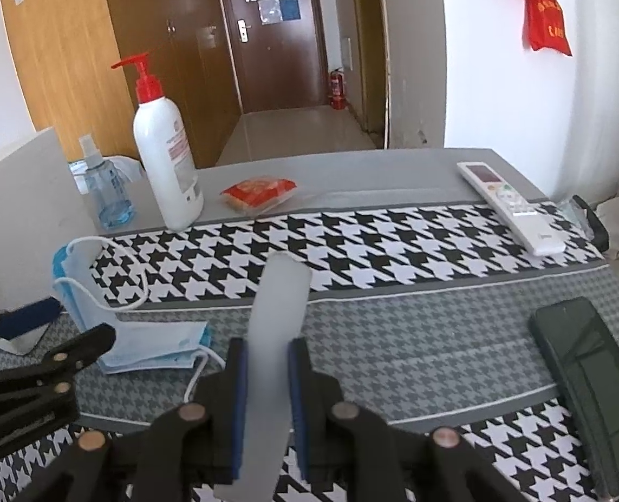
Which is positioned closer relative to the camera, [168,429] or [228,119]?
[168,429]

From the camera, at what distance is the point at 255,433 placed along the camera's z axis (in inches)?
4.29

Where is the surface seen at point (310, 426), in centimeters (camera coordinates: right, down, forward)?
(0.1, 4.1, 7.1)

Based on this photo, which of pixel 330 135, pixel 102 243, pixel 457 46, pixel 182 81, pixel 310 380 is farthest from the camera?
pixel 330 135

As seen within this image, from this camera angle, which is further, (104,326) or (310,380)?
(104,326)

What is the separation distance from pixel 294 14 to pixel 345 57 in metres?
0.766

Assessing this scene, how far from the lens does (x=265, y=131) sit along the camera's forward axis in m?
2.972

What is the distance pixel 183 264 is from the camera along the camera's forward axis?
1.003 ft

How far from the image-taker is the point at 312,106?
3574 millimetres

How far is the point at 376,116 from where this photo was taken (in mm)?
2601

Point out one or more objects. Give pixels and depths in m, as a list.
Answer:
- translucent flat strip (275,343): 0.129 m
- houndstooth cloth (375,246): 0.306 m
- counter (321,170): 0.441 m
- white pump bottle (168,165): 0.307 m

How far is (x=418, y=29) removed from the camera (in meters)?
1.176

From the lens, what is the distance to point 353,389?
0.195 meters

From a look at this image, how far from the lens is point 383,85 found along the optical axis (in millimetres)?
2423

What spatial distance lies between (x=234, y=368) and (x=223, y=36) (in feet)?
12.119

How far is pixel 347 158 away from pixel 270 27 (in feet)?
11.206

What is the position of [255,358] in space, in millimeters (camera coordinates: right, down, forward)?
(-20, 42, 124)

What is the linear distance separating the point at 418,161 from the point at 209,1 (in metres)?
3.097
